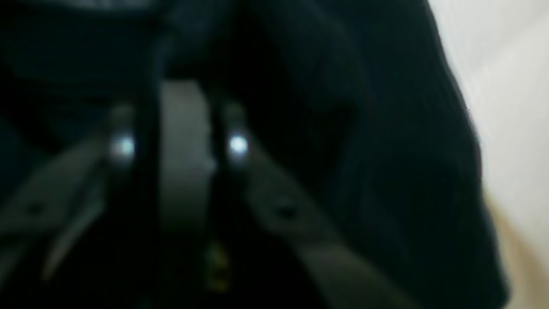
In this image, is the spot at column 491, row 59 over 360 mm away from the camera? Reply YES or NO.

YES

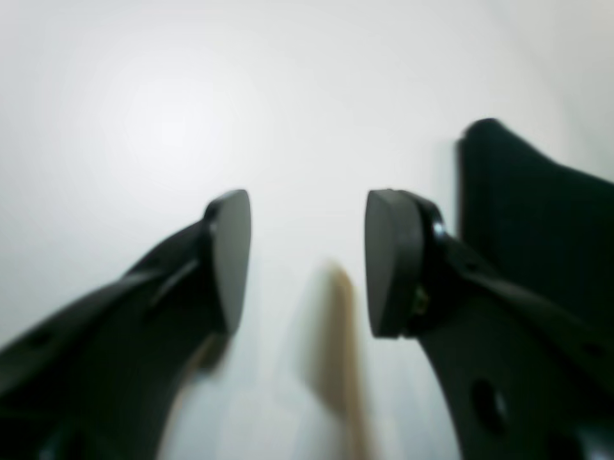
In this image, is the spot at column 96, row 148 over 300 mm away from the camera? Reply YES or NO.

NO

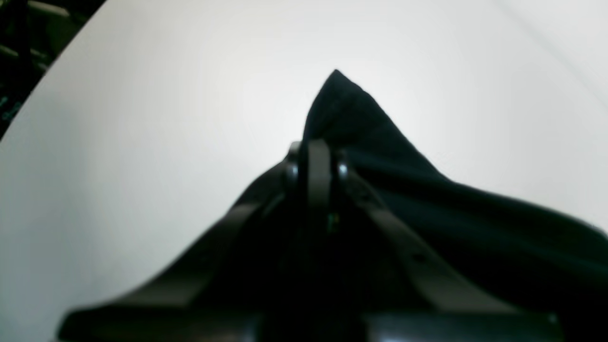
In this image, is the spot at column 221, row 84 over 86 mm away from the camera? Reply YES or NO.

YES

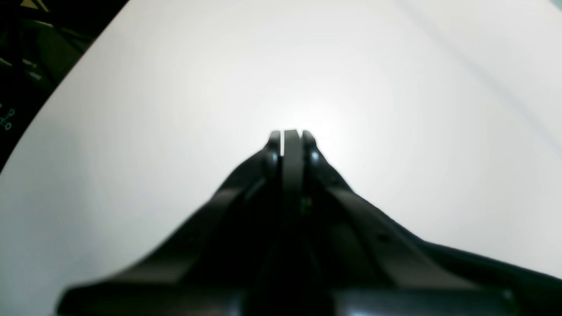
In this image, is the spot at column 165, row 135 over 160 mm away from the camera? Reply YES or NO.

YES

